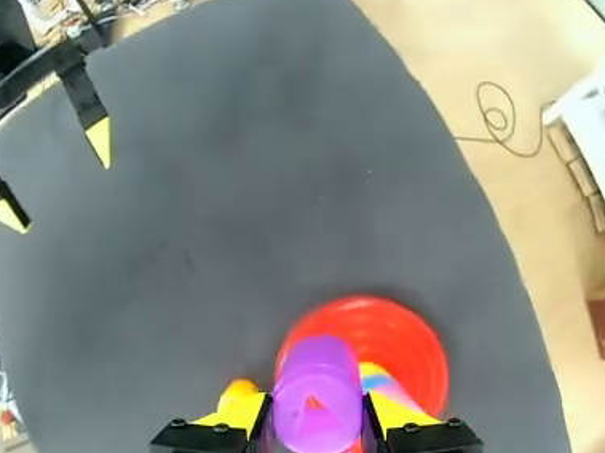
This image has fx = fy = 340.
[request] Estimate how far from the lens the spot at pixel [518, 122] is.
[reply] 120.6 cm
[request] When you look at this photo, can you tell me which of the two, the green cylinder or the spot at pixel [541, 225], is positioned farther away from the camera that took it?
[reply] no green cylinder visible
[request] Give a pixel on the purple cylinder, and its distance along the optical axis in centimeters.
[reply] [318, 402], 9.6 cm
